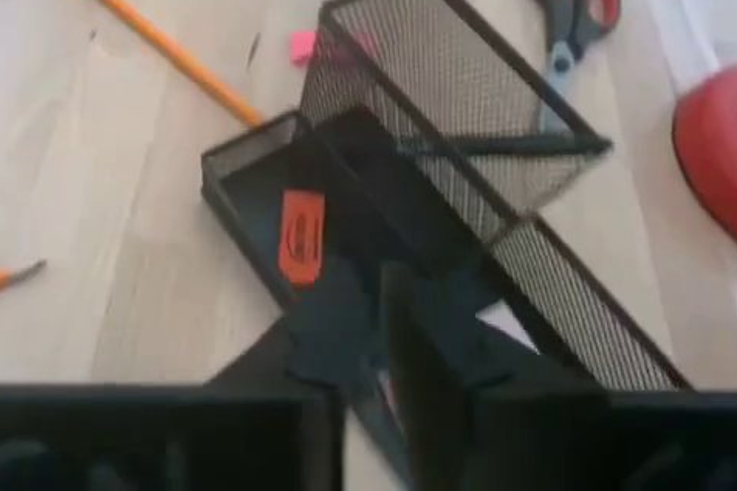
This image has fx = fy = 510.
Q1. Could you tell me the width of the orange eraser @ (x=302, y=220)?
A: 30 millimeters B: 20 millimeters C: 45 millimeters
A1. B

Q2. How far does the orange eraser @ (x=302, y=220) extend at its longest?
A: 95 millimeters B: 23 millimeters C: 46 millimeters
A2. C

